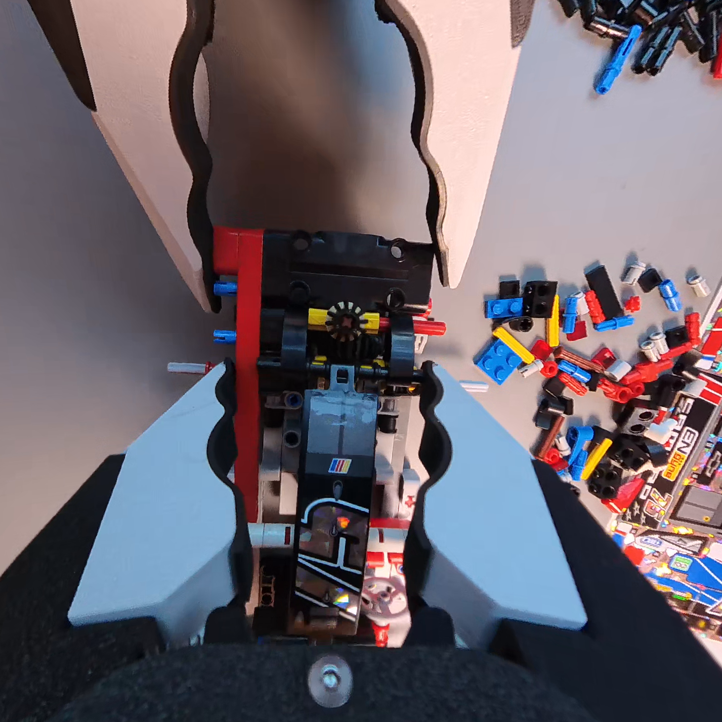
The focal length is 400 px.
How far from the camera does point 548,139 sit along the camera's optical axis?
0.610 feet

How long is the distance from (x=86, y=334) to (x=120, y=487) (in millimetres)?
121

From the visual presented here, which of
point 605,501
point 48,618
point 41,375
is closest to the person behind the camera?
point 48,618

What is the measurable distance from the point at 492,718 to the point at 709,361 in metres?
0.229

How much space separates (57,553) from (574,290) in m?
0.211

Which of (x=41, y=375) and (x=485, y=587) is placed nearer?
(x=485, y=587)

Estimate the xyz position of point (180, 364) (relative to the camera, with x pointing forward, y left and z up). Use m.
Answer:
(0.153, 0.072, -0.003)

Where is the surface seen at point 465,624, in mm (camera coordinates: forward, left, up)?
(65, -18, -45)

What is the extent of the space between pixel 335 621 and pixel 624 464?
16.5 centimetres

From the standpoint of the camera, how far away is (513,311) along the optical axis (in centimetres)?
18.8

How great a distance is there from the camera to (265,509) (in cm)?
14.0

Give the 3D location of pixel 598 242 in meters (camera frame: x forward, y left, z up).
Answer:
(0.195, -0.106, 0.051)

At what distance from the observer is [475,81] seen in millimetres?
103

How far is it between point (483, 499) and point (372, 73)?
17.0 centimetres

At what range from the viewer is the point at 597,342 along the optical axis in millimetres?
200

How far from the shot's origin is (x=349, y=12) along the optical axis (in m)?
0.169

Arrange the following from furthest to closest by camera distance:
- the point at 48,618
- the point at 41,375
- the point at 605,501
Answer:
the point at 605,501, the point at 41,375, the point at 48,618

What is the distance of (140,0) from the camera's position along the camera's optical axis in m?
0.090

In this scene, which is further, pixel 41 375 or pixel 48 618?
pixel 41 375

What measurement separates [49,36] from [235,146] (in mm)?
80

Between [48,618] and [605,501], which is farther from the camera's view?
[605,501]

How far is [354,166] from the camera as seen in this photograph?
176mm

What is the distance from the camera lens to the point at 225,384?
0.116 metres
